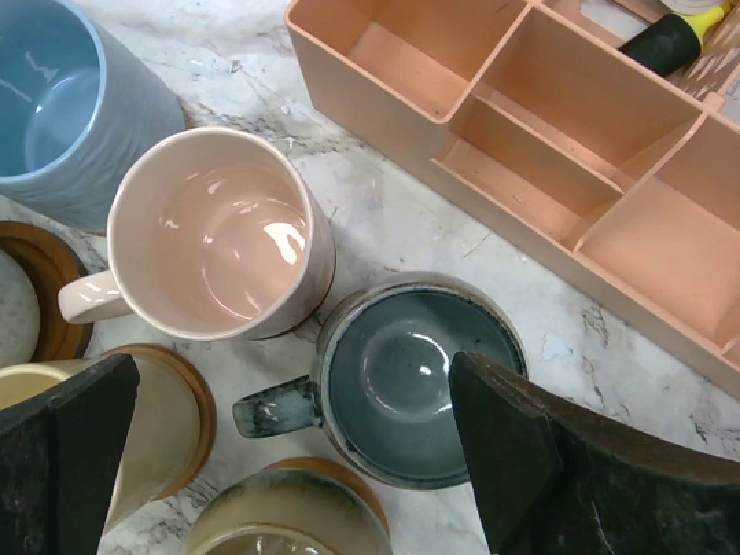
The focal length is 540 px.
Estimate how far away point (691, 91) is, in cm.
24.2
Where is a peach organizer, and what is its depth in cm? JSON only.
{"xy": [419, 66], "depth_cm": 30.6}
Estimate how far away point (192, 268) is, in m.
0.291
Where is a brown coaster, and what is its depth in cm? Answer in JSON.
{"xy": [50, 265], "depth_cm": 31.7}
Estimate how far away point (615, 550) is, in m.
0.070
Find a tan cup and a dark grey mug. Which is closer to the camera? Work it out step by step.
Tan cup: pixel (169, 441), depth ~ 25.8 cm
Dark grey mug: pixel (374, 390), depth ~ 28.9 cm
Compare the depths: 25.8 < 28.9
Closer to the camera: tan cup
